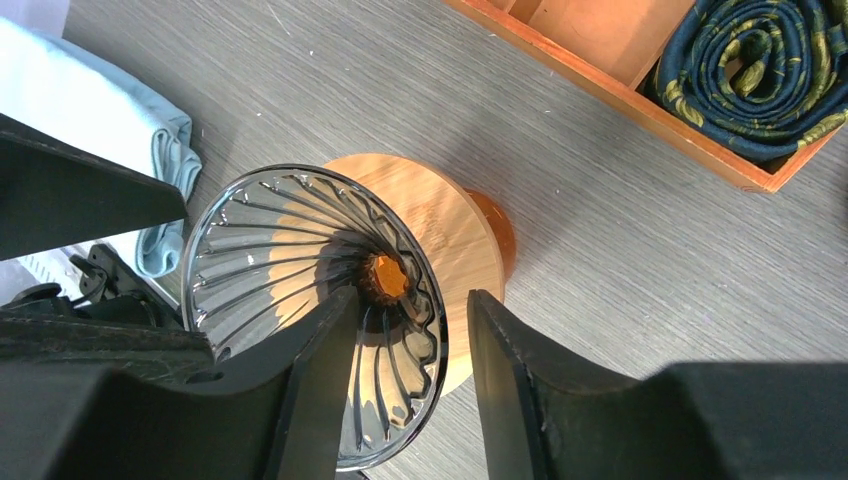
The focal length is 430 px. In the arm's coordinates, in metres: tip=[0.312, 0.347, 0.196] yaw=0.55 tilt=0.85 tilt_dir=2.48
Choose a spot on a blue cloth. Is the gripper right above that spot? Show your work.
Blue cloth: at (72, 95)
Where the gripper would land: (444, 279)
Gap right in the picture ≈ -0.374 m
Gap up in the picture ≈ 0.130 m
Picture right, in the arm's axes = (cos(yaw), sin(yaw)) = (cos(0.55), sin(0.55)) = (0.853, 0.523)
Picture up, in the arm's axes = (-sin(yaw), cos(yaw)) = (-0.523, 0.853)
Move = gap right · picture right + gap up · picture up = -0.374 · (0.853, 0.523) + 0.130 · (-0.523, 0.853) = (-0.387, -0.085) m
Target = tip + move = (0.312, 0.347) + (-0.387, -0.085) = (-0.075, 0.262) m
Distance to move = √((-0.387)² + (-0.085)²) = 0.396 m
Lined up (within 0.02 m)? 0.396 ≥ 0.02, so no
